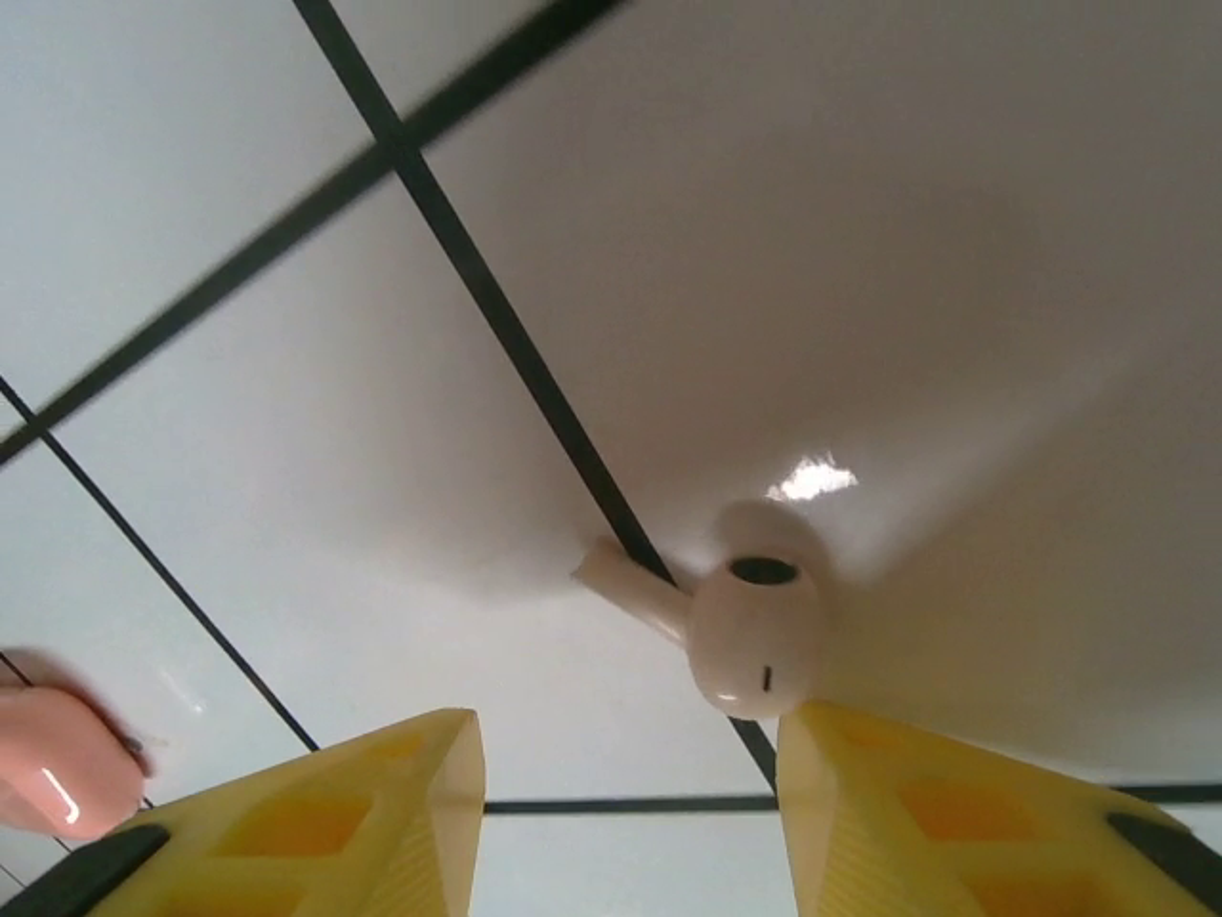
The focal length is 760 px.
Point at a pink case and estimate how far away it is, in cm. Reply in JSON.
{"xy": [69, 782], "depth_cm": 18.1}
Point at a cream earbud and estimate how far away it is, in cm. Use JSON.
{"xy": [749, 629], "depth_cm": 8.9}
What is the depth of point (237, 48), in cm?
7.8
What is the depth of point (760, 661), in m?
0.09
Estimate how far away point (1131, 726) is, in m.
0.08
